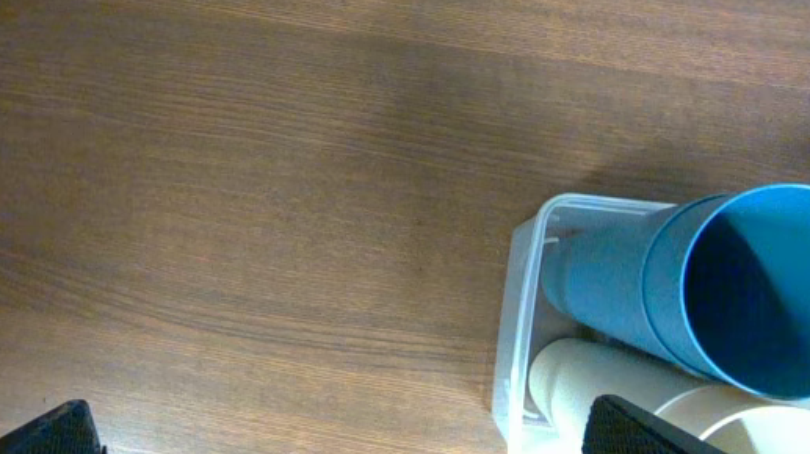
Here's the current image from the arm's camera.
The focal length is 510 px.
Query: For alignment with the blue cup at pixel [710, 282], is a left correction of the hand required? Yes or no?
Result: No.
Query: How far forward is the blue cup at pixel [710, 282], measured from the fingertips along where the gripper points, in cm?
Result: Around 18.5 cm.
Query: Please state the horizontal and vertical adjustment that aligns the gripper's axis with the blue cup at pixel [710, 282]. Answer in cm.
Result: Right: 21.2 cm, down: 7.7 cm.
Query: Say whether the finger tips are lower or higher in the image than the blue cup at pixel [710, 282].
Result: Lower.
